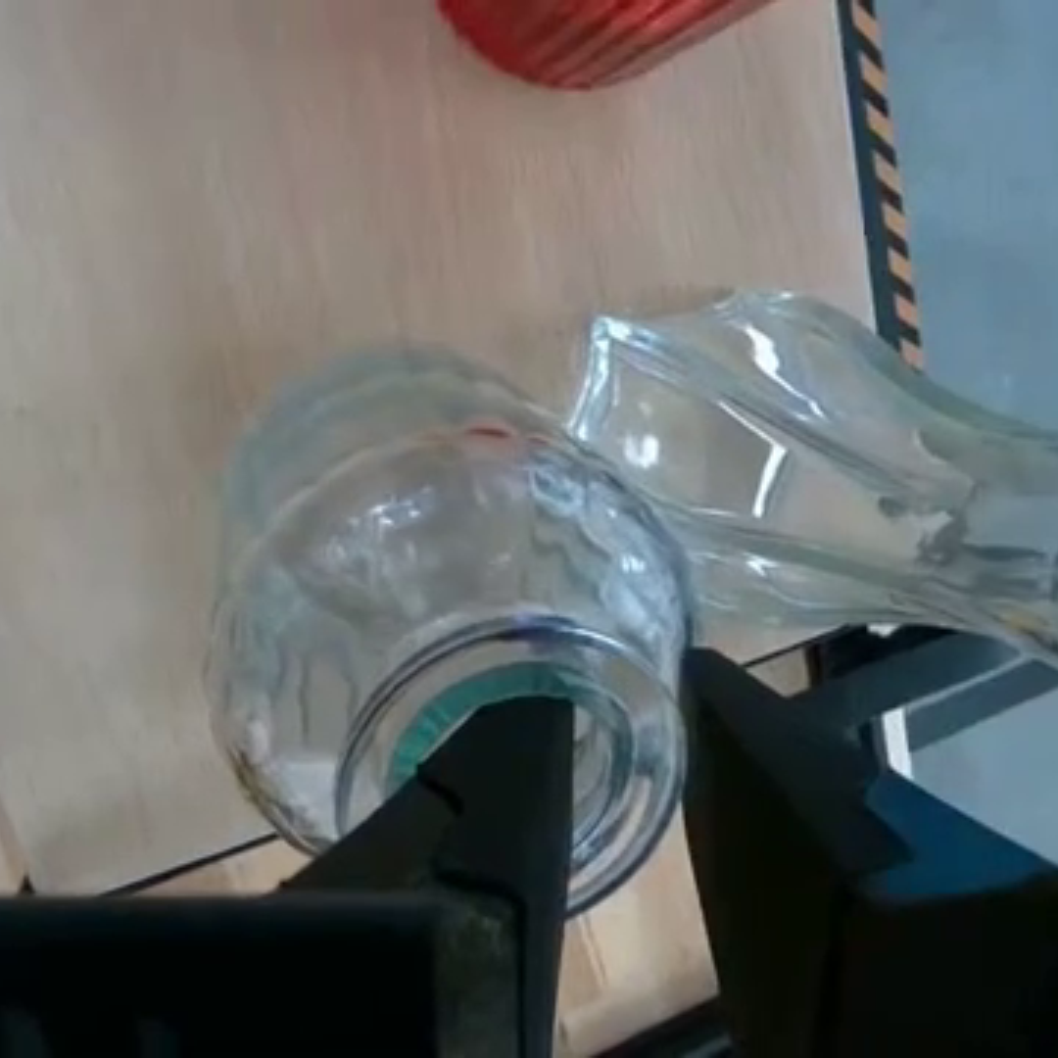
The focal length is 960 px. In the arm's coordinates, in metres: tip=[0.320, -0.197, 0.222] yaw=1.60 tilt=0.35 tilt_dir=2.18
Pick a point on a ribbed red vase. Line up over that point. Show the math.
Ribbed red vase: at (592, 54)
Where the gripper would land: (622, 690)
Gap right in the image ≈ 0.020 m (as if seen from straight overhead; perspective puts the point's pixel left of the landing spot)
Gap up in the image ≈ 0.088 m
Image right, in the arm's axes = (cos(yaw), sin(yaw)) = (cos(1.60), sin(1.60)) = (-0.029, 1.000)
Image up, in the arm's axes = (-sin(yaw), cos(yaw)) = (-1.000, -0.029)
Move = gap right · image right + gap up · image up = 0.020 · (-0.029, 1.000) + 0.088 · (-1.000, -0.029) = (-0.089, 0.017) m
Target = tip + move = (0.320, -0.197) + (-0.089, 0.017) = (0.231, -0.180) m
Length of the move = √((-0.089)² + 0.017²) = 0.091 m
Lined up already (within 0.02 m)? 0.091 ≥ 0.02, so no
